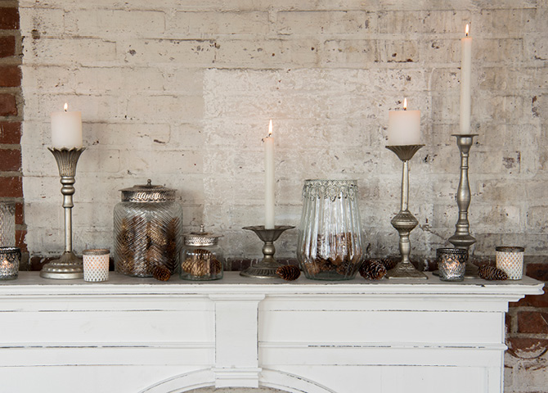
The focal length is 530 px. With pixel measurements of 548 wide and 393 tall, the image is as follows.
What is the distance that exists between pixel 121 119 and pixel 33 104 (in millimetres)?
219

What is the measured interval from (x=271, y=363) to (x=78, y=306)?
454mm

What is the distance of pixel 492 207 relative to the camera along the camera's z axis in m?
1.33

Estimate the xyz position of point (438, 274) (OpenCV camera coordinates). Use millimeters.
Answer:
(376, 178, 1203)

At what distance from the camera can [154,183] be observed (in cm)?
133

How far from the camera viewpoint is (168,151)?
132cm

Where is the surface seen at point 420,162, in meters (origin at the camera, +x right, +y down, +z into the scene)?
(0.37, -0.09, 1.33)

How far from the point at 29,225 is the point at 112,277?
289 mm

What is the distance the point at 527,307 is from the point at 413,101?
597mm

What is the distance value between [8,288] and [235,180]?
1.86ft

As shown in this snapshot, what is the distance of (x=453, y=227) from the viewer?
52.3 inches

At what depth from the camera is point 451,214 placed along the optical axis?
133cm

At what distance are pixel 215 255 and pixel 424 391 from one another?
0.57 meters

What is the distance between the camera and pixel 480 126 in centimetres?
132

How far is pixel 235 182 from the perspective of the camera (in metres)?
1.33

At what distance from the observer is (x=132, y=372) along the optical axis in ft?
3.95

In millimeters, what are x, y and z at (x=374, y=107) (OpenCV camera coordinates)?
(251, -222, 1320)

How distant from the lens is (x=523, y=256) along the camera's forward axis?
3.95 ft
